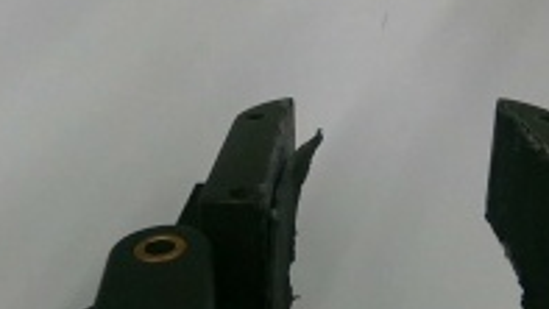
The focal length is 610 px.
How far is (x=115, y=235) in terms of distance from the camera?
183mm

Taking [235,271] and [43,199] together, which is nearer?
[235,271]

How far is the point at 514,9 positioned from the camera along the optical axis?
220 millimetres

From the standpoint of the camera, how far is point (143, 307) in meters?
0.064

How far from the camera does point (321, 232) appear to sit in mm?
184

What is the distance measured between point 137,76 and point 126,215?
48 millimetres

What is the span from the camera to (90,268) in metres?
0.179

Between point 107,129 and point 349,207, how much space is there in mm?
80

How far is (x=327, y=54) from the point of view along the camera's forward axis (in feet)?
0.690

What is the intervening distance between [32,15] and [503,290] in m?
0.179

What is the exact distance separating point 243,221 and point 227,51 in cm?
14.2

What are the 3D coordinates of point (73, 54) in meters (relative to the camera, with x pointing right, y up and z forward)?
(-0.066, 0.034, 0.209)

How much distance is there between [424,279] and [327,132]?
56 millimetres

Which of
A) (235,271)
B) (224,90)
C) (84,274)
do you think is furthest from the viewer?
(224,90)

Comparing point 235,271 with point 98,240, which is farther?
point 98,240

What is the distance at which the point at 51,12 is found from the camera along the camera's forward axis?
0.216 meters

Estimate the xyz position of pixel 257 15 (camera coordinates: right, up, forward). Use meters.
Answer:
(-0.006, 0.050, 0.217)

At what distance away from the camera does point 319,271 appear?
0.179 meters

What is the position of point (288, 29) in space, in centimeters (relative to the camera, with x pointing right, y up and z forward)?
(0.5, 4.5, 21.4)

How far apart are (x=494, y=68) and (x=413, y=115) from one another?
3.7 centimetres

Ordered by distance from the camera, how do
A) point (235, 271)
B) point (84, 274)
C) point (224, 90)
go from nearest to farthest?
1. point (235, 271)
2. point (84, 274)
3. point (224, 90)

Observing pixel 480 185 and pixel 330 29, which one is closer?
pixel 480 185

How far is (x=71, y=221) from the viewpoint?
0.185m
